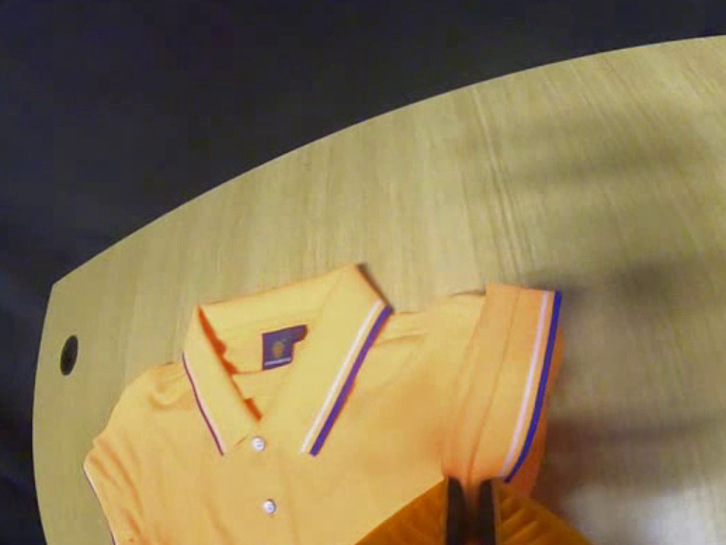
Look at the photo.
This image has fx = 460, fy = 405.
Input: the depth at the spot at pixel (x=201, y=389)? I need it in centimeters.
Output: 29.7 cm.
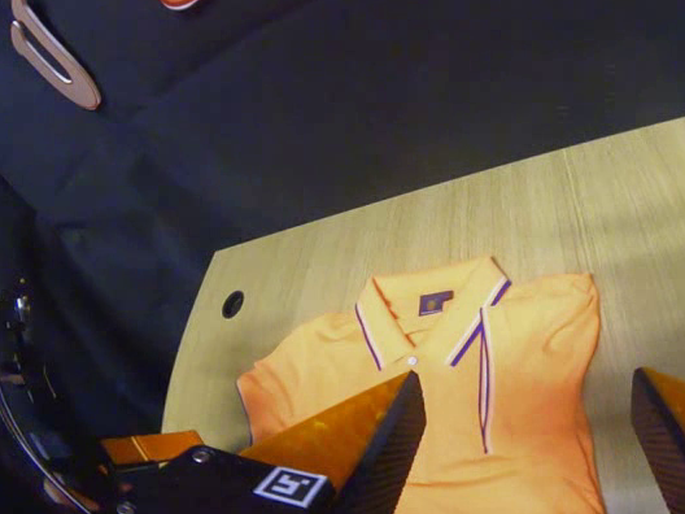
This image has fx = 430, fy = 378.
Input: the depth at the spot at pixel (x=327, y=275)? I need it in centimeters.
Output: 54.7 cm.
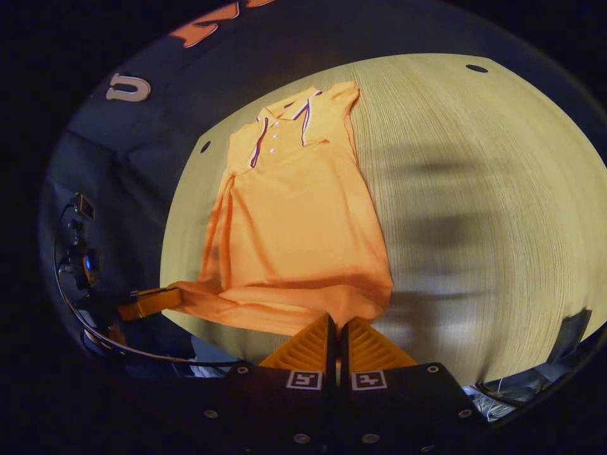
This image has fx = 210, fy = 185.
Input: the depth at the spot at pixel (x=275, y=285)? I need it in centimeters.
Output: 24.1 cm.
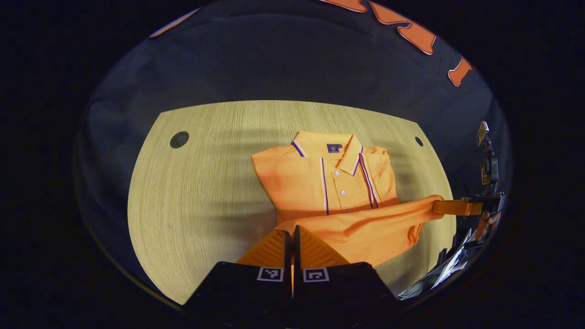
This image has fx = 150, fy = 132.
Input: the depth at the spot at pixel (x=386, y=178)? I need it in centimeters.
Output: 32.4 cm.
